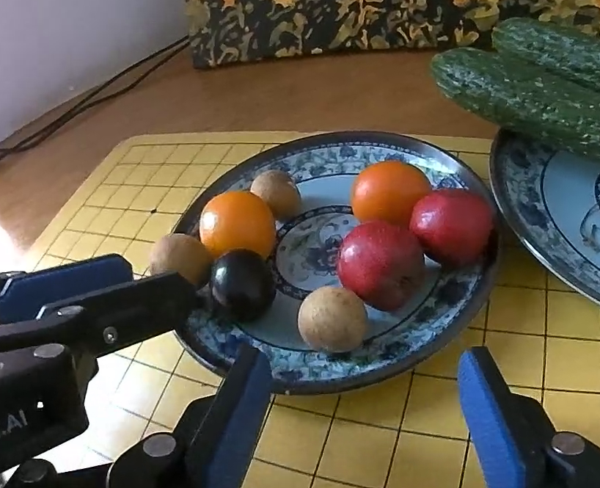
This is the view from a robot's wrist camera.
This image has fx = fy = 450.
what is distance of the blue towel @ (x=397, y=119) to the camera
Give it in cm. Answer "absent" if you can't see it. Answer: absent
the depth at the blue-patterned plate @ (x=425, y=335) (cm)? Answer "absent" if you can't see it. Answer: 15.2
